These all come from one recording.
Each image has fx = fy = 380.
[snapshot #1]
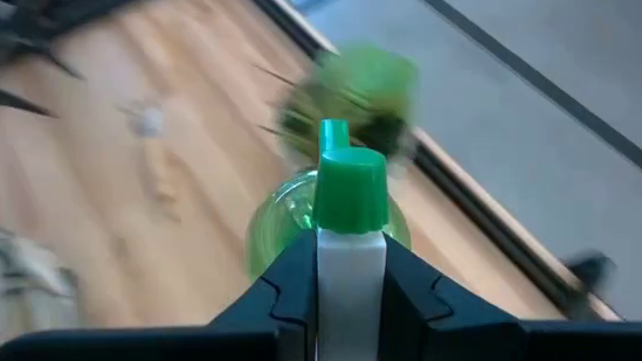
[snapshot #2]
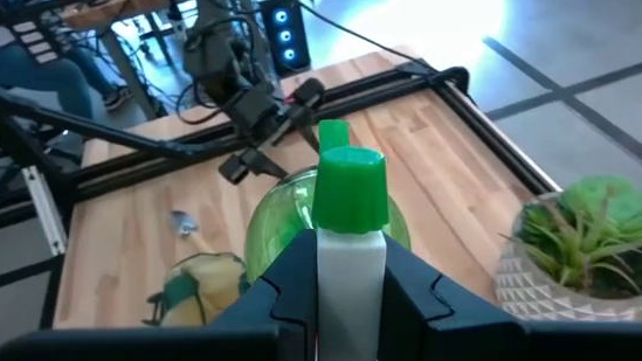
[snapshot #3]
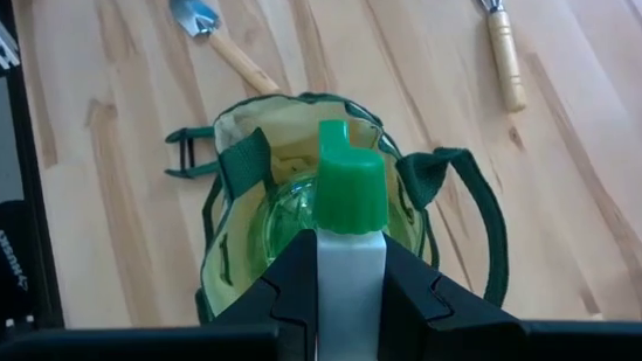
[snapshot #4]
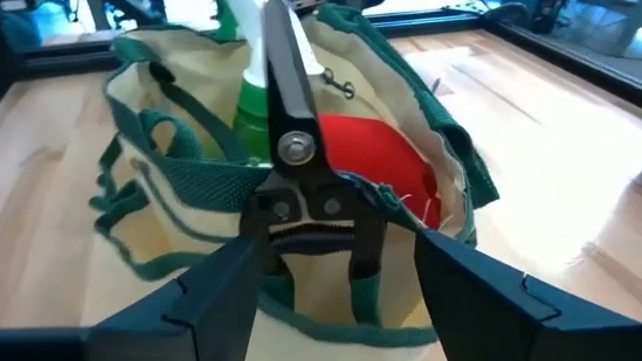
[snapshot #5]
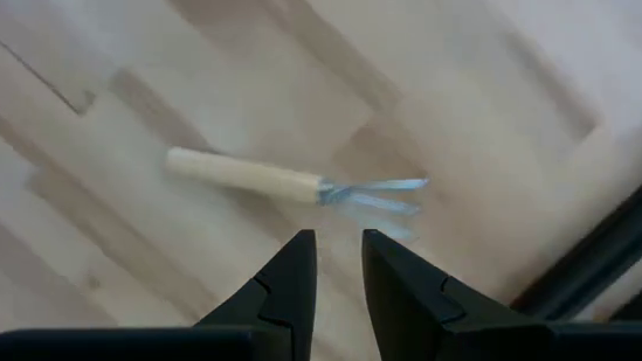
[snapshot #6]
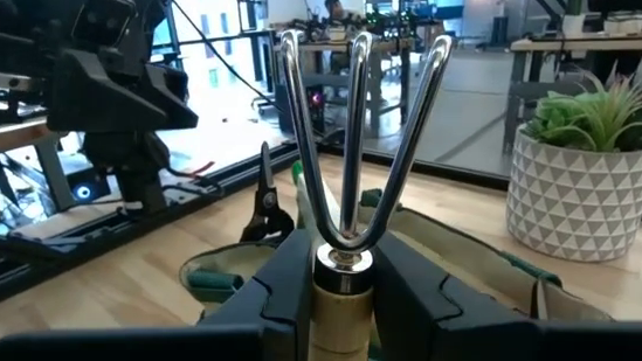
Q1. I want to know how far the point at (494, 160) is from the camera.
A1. The estimated depth of the point at (494, 160) from the camera is 285.5 cm.

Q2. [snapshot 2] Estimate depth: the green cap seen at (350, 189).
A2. The green cap seen at (350, 189) lies at roughly 8.2 cm from the camera.

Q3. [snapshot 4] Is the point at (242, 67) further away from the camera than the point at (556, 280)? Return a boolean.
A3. False

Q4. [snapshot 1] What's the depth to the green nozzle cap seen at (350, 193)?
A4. Looking through the camera, the green nozzle cap seen at (350, 193) is about 8.2 cm away.

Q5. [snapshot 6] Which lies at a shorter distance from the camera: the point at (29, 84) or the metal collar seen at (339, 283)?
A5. Of the point at (29, 84) and the metal collar seen at (339, 283), the shallower in depth is the metal collar seen at (339, 283).

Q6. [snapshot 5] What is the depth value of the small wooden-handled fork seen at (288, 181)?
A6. The small wooden-handled fork seen at (288, 181) is at a depth of 23.5 cm.

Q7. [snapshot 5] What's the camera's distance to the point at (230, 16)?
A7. Along the camera's viewing axis, the point at (230, 16) is 22.2 cm out.

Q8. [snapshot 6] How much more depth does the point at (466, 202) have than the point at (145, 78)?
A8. Behind the point at (145, 78), at a greater camera distance, sits the point at (466, 202), by 23.5 cm.

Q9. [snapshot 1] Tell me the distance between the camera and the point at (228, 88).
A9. The point at (228, 88) is at a depth of 53.4 cm.

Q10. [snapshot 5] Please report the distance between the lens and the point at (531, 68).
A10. The point at (531, 68) is at a depth of 23.1 cm.

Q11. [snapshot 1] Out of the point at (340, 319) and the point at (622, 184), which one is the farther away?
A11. Of the point at (340, 319) and the point at (622, 184), the camera is farther from the point at (622, 184).

